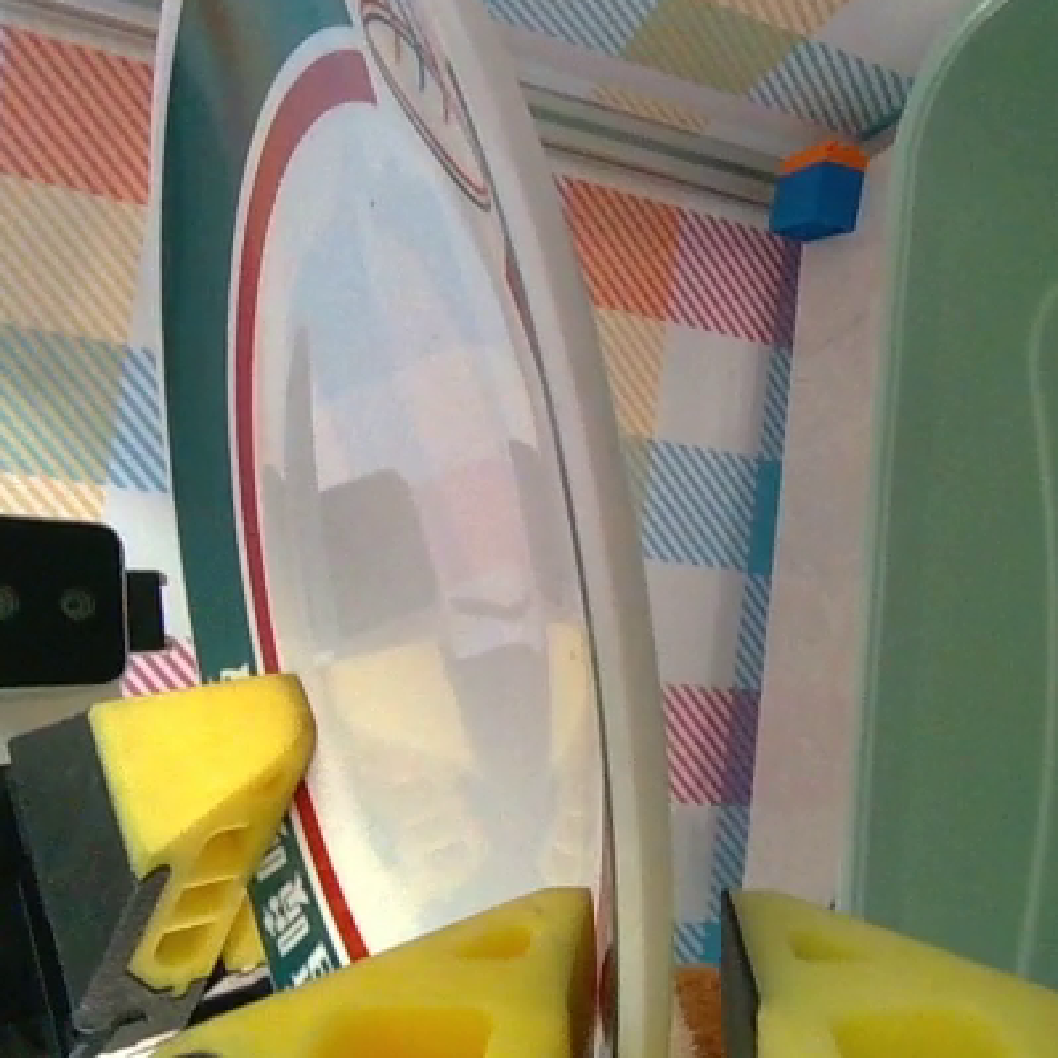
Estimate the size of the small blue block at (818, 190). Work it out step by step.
Real size ≈ 5.1 cm
Edge pixels: (809, 239), (825, 161)
Apparent size = √((825 − 809)² + (239 − 161)²) = 80 px
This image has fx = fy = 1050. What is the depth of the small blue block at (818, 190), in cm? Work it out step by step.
Depth = focal length × real size / apparent size = 1050 × 5.1 / 80 = 66.9 cm
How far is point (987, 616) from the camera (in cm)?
25.9
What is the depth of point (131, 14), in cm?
61.5
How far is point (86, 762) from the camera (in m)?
0.189
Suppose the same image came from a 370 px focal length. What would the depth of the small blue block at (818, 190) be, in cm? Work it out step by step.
Depth = focal length × real size / apparent size = 370 × 5.1 / 80 = 23.6 cm
